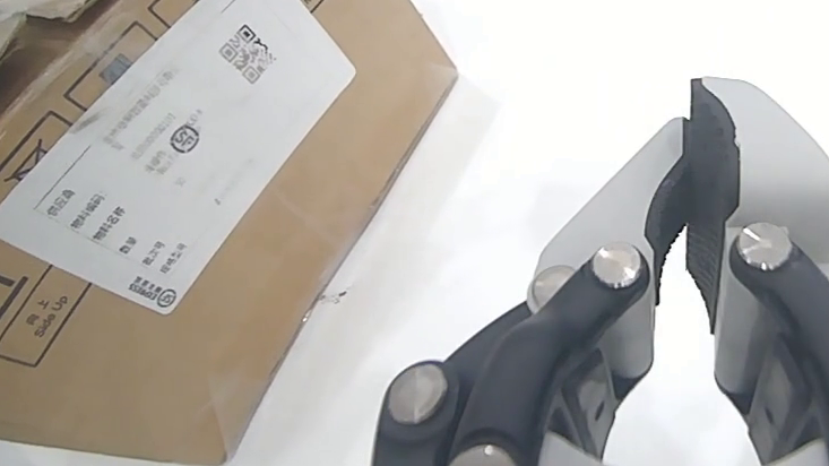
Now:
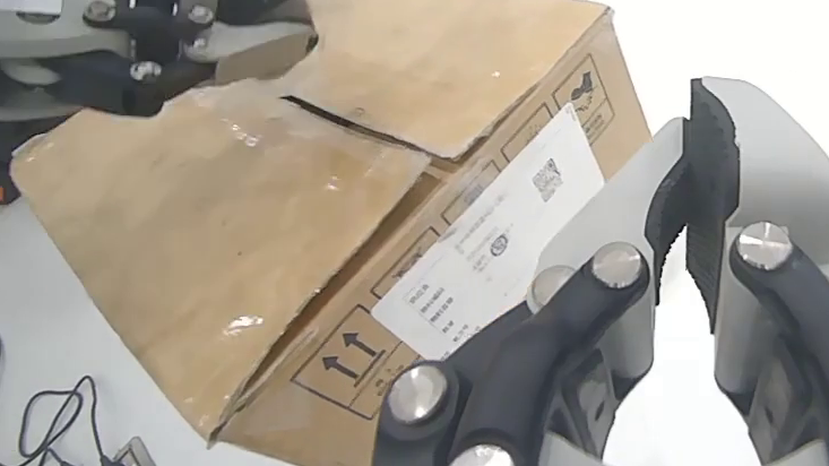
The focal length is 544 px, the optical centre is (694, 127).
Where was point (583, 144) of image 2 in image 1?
[297, 9]
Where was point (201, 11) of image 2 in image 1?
out of view
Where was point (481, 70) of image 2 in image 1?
out of view
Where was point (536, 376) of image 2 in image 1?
on the gripper
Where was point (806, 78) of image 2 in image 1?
out of view
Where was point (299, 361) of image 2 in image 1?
out of view
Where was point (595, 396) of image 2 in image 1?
on the gripper
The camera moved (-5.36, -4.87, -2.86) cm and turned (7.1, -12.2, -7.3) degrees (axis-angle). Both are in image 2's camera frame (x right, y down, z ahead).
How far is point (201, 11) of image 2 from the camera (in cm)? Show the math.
Same point in image 1: out of view, so can't triangulate
Depth by eye ≈ 22.0 cm
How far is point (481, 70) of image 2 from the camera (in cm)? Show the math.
Same point in image 1: out of view, so can't triangulate
Depth by eye ≈ 27.0 cm
